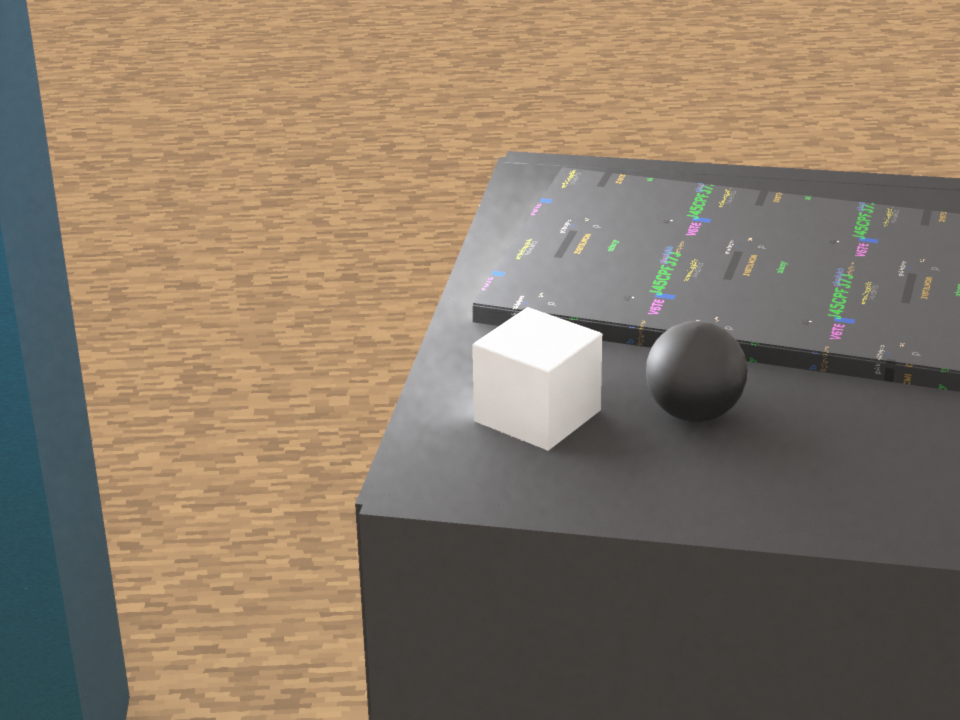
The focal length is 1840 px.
Planning a pinch grasp on the ball: how wide is it?
A: 11.6 centimeters
B: 4.2 centimeters
C: 7.0 centimeters
=> B
Exceeds 2.7 centimeters in width: the cube?
A: No
B: Yes
=> B
Give me the depth of the ball.
A: 28.8 centimeters
B: 46.7 centimeters
C: 123.4 centimeters
D: 75.9 centimeters
=> D
What's the camera depth reading for the cube?
A: 75.4 centimeters
B: 40.7 centimeters
C: 22.0 centimeters
=> A
